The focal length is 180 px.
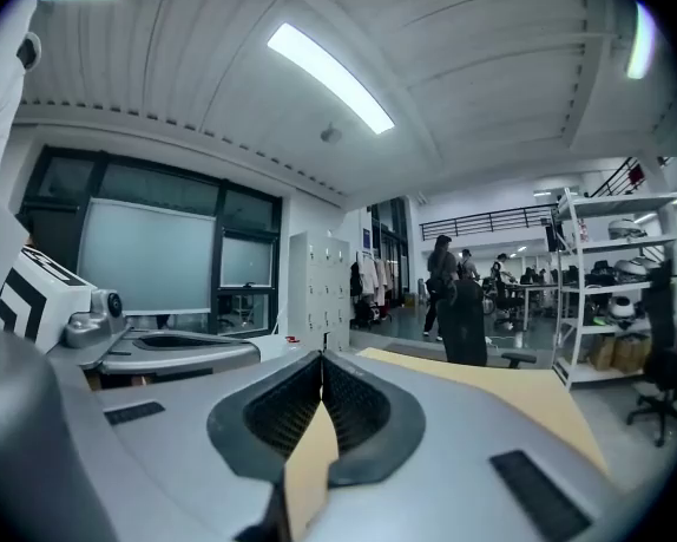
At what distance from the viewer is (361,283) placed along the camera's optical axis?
324.2 centimetres

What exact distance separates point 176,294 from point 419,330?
12.692 ft

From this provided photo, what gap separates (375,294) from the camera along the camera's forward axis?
351.3cm

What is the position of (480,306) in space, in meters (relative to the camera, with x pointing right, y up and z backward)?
(0.958, -0.242, -1.038)

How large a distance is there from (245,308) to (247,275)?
1.556ft

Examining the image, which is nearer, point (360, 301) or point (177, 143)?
point (177, 143)

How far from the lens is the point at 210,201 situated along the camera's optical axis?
1947 millimetres

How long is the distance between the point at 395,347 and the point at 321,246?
1787mm

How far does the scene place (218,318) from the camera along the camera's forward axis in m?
1.973

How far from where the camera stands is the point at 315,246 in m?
2.251

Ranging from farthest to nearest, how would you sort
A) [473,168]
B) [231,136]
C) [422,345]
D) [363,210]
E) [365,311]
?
[363,210] → [365,311] → [422,345] → [473,168] → [231,136]

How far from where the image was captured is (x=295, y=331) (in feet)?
7.315

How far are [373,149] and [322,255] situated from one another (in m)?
1.541

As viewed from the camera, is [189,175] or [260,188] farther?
[260,188]

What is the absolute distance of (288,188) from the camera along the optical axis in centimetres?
243.6

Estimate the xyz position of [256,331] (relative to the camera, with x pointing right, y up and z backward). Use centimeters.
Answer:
(-118.6, -89.2, -239.2)

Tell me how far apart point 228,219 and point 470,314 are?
277.6 cm

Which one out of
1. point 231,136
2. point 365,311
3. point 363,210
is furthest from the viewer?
point 363,210

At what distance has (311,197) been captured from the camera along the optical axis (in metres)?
2.815

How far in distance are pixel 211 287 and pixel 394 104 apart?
2814 mm

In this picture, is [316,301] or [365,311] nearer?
[316,301]

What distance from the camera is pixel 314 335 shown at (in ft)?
7.186

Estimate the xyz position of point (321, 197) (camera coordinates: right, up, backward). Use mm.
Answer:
(-279, 1241, -2879)
